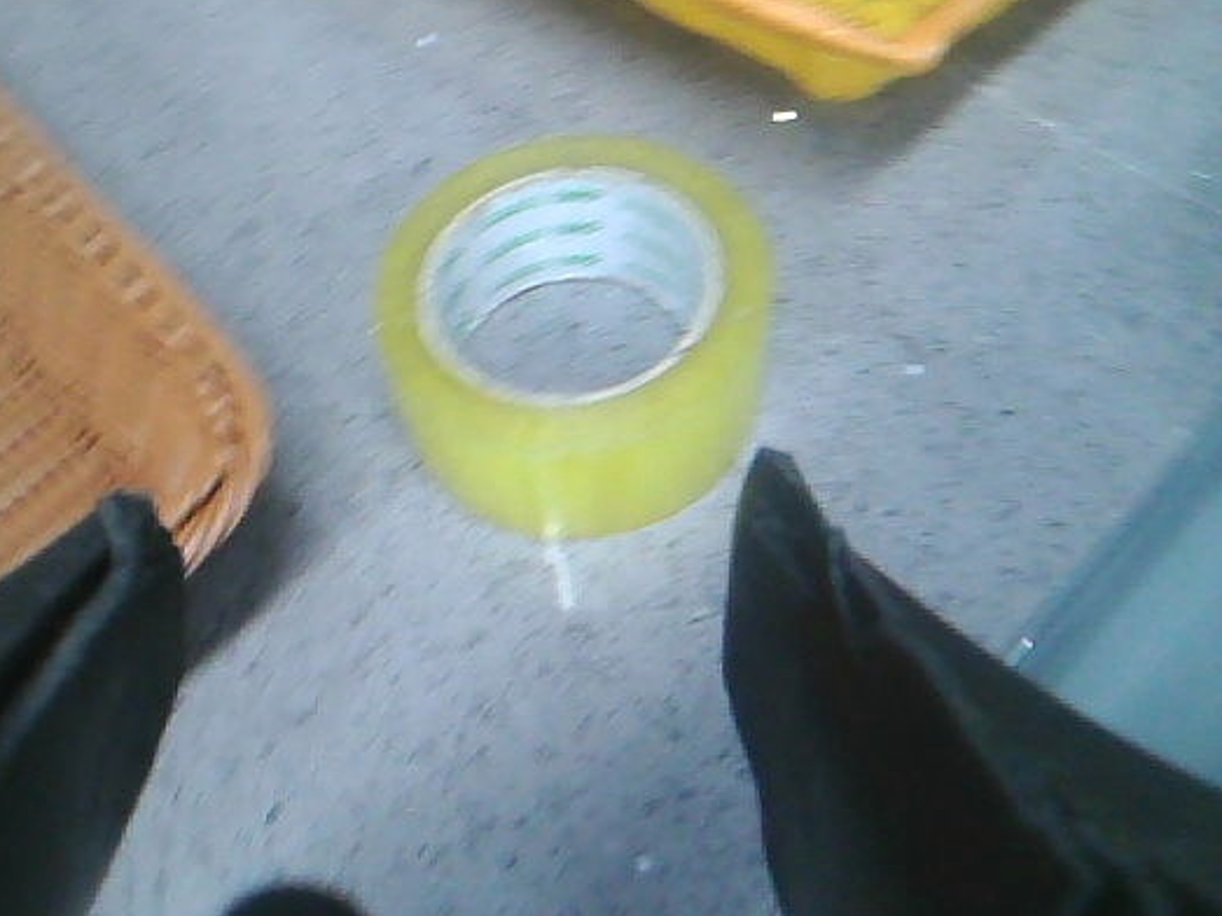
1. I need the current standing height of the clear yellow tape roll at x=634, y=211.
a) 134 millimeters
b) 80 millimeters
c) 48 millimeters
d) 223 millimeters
c) 48 millimeters
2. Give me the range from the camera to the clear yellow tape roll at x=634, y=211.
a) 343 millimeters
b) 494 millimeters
a) 343 millimeters
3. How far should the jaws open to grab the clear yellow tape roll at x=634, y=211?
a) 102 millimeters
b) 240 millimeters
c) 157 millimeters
a) 102 millimeters
